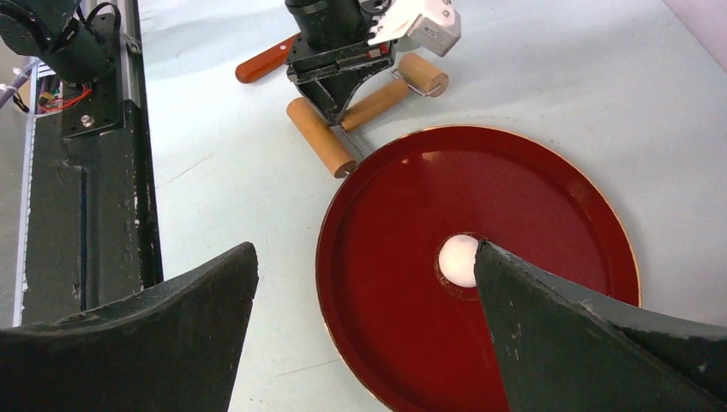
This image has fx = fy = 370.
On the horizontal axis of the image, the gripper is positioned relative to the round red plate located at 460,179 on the left.
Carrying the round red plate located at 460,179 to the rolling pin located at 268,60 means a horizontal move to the left in the frame.
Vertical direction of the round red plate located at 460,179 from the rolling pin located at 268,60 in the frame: down
